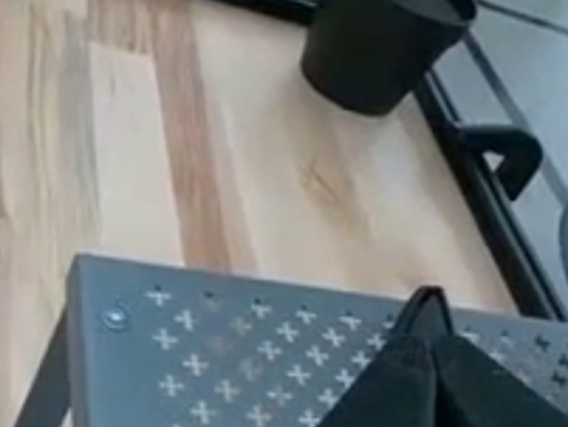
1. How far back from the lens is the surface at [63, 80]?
around 56.9 cm
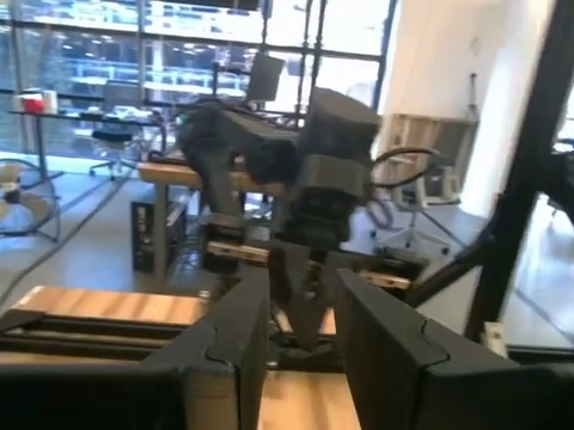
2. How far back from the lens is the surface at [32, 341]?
around 55.7 cm
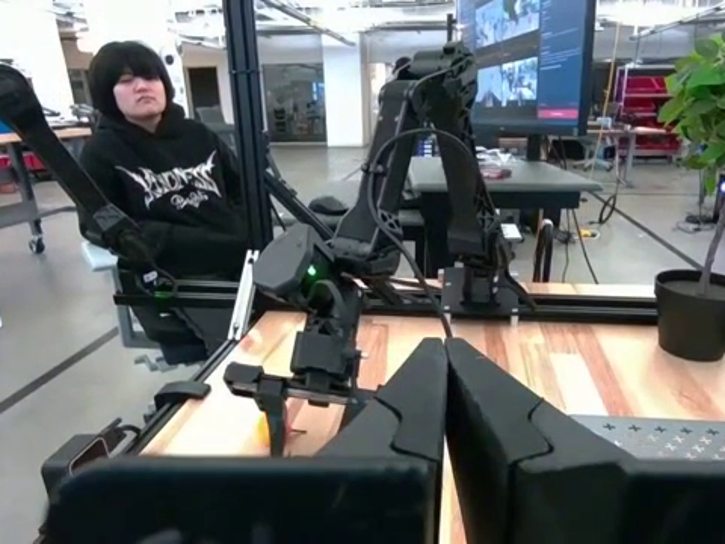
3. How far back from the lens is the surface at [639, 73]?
around 469.1 cm
